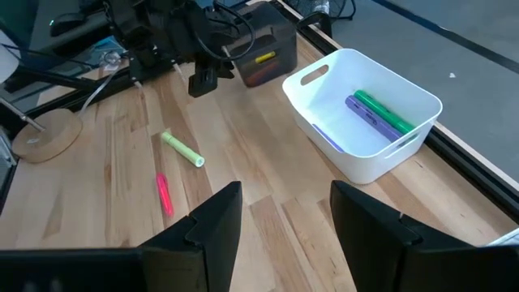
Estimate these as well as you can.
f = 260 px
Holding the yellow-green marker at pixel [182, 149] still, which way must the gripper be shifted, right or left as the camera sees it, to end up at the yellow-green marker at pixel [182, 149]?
Left.
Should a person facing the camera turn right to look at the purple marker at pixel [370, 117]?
No.
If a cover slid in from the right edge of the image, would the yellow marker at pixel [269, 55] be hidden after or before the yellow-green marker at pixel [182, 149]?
Before.
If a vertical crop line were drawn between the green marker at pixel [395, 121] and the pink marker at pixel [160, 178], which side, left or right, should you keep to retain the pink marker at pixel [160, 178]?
Left.
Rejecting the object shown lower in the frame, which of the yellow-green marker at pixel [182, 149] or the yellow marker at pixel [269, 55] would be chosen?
The yellow marker.
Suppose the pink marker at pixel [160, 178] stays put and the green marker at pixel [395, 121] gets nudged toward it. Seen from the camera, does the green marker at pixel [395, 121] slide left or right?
Left.
